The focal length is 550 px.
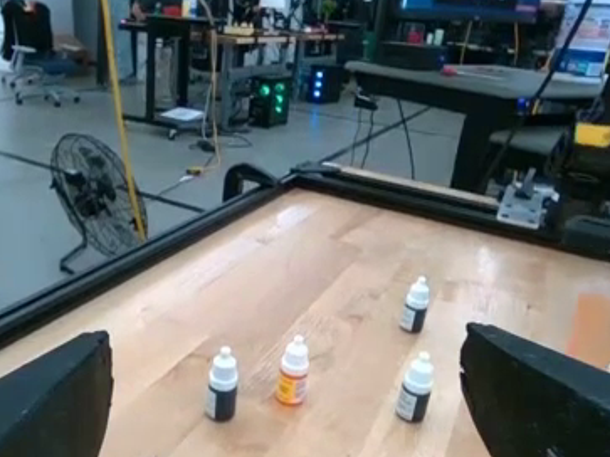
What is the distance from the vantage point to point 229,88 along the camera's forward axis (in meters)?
3.656

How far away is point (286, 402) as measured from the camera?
14.47 inches

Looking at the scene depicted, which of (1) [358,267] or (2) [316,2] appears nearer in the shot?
(1) [358,267]

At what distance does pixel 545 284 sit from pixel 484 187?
1.655 feet

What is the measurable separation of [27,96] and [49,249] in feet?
9.364

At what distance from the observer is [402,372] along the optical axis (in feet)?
1.403

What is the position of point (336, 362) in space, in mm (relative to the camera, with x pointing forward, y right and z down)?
(427, 24, 104)

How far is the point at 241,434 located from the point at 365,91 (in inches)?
40.34

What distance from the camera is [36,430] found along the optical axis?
0.068m

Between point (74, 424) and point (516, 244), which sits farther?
point (516, 244)

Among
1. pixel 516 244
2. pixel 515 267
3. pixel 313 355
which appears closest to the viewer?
pixel 313 355

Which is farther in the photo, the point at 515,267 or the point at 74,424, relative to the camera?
the point at 515,267

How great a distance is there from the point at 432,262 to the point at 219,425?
360mm

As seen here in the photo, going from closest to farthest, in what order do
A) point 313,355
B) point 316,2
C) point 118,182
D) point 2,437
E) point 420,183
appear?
point 2,437 → point 313,355 → point 420,183 → point 118,182 → point 316,2

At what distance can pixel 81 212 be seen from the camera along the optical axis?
6.721 ft

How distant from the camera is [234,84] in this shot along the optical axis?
3.886m

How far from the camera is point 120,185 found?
1.990 meters

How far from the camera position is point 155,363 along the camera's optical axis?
1.279 feet

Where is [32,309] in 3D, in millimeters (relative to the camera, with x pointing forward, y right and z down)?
(401, -213, 64)

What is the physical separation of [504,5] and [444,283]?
1.096 metres

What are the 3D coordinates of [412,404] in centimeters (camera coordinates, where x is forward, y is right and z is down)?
(36.8, 7.0, 11.6)

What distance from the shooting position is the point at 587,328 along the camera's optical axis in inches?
21.08

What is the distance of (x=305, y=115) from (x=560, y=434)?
184.17 inches
